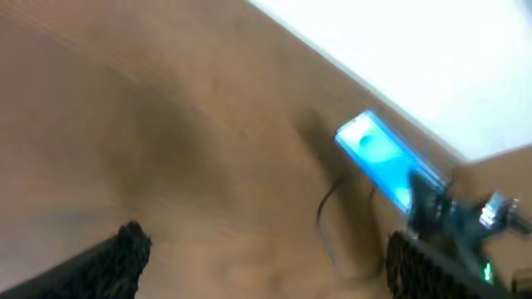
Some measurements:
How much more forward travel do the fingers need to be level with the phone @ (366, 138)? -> 287 millimeters
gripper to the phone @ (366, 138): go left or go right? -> Right
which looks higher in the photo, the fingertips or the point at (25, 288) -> The fingertips
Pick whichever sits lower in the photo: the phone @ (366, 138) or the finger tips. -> The finger tips
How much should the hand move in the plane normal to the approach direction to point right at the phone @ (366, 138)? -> Right: 143 millimeters / down: 84 millimeters
